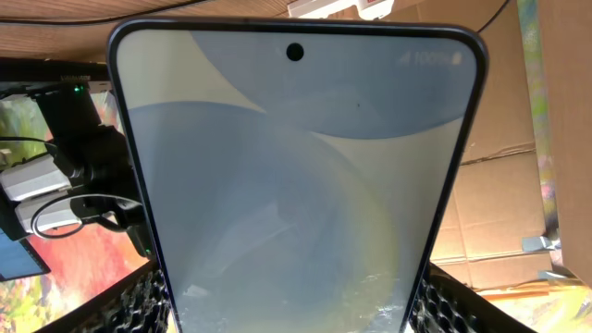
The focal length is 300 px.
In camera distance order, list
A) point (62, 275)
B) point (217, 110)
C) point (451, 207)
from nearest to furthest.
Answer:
point (217, 110), point (451, 207), point (62, 275)

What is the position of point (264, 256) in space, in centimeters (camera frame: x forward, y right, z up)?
(8.1, -0.9, -2.4)

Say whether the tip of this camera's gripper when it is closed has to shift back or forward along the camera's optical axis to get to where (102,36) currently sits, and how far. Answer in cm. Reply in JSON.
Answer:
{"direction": "forward", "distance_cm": 26.1}

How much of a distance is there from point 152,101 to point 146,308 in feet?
0.172

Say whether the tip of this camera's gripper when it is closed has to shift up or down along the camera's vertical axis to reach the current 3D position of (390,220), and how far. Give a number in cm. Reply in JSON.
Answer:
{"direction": "up", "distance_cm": 2.1}

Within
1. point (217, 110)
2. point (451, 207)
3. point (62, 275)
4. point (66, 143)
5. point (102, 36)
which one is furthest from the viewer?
point (62, 275)

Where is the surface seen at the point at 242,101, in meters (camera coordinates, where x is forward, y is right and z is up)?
(0.060, -0.011, 0.013)

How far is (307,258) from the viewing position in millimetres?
81

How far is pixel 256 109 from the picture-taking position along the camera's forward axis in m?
0.061

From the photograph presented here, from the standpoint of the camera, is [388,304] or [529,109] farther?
[529,109]

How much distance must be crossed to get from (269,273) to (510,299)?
3.732 ft

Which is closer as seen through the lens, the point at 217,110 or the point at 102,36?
the point at 217,110

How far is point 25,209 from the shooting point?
464mm

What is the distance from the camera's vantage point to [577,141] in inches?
25.40

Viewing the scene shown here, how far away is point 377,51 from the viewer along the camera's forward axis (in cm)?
5.5

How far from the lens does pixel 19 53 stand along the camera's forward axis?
0.334m

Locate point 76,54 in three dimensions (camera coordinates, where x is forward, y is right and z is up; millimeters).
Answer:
(386, -286, 147)

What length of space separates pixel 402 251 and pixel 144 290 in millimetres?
67

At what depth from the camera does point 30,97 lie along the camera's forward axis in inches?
15.26

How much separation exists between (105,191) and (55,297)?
4.358ft

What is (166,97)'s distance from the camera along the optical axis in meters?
0.061

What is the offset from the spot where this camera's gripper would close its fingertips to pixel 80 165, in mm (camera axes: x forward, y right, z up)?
(298, -285, 36)

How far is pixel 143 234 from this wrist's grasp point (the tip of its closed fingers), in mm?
390

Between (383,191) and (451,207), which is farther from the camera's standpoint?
(451,207)

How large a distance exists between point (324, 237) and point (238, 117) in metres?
0.037

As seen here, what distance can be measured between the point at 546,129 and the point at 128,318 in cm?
98.7

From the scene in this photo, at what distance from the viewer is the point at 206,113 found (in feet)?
0.202
